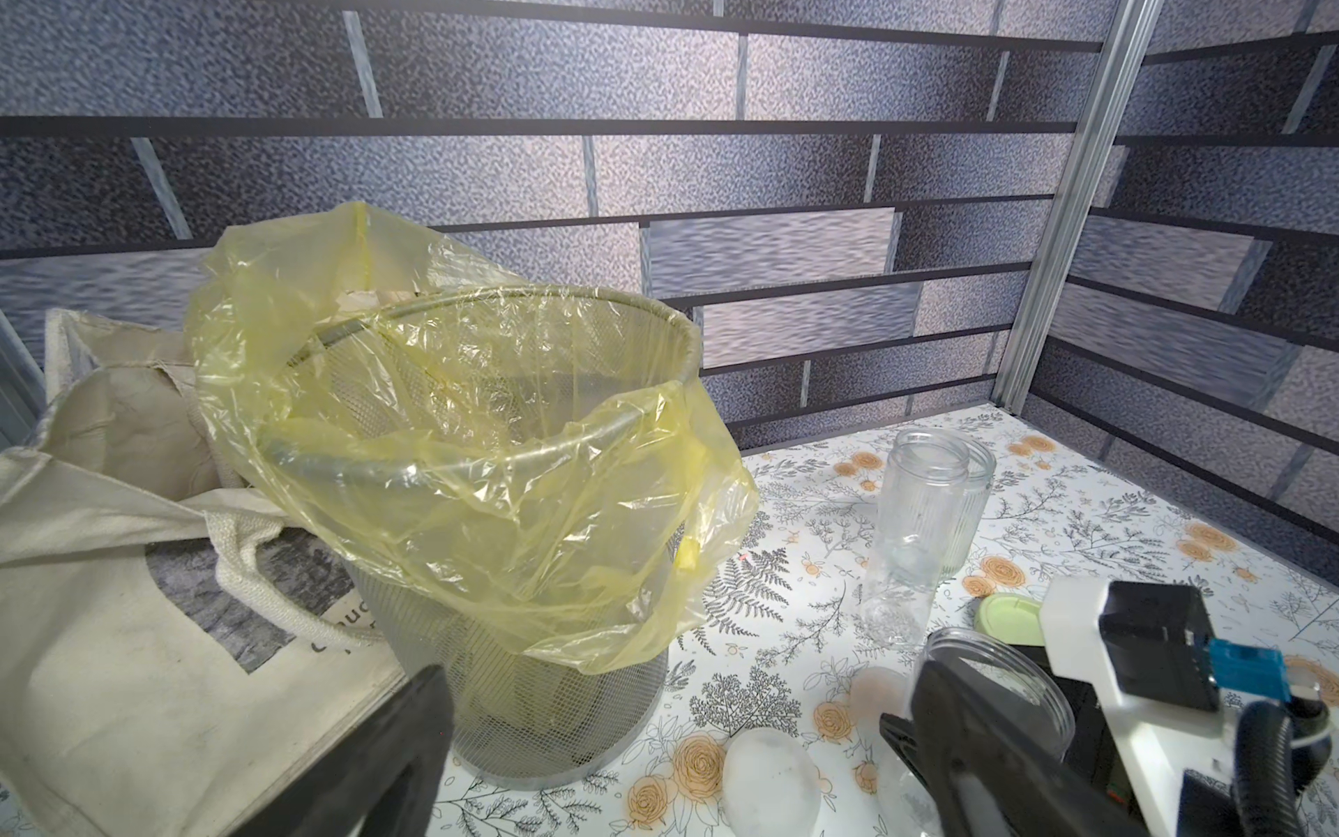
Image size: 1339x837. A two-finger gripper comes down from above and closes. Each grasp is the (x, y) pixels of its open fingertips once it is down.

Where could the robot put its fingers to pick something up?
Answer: [[871, 468], [978, 502]]

